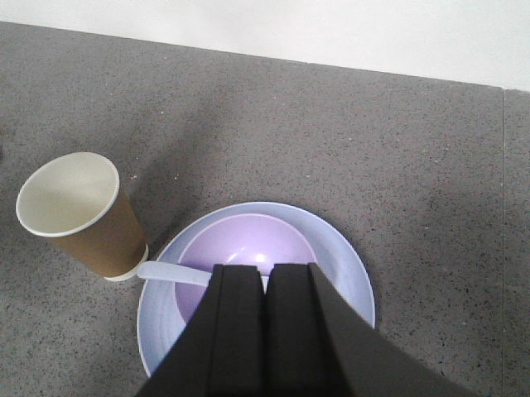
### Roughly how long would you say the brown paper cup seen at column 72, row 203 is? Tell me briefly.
About 12.7cm, I think.

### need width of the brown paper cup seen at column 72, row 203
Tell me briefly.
Best guess: 8.3cm.

